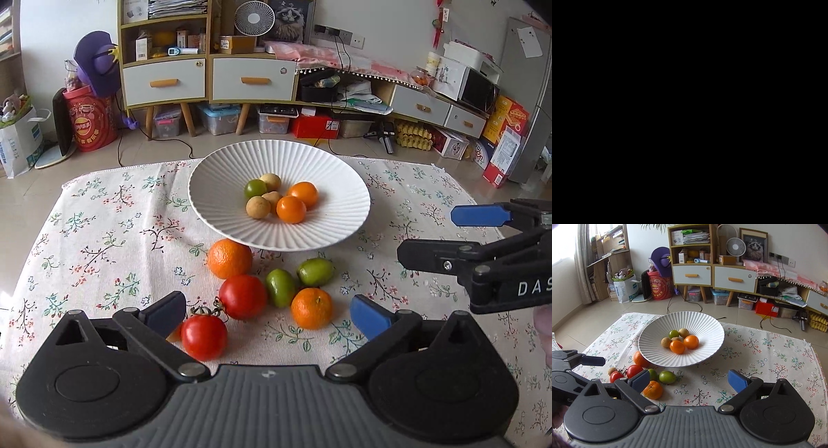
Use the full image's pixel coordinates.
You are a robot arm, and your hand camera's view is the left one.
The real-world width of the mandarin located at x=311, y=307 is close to 4 centimeters.
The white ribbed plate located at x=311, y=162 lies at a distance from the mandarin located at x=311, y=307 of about 22 centimeters.
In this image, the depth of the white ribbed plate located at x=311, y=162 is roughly 34 centimeters.
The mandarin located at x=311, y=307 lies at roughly 20 centimeters from the camera.
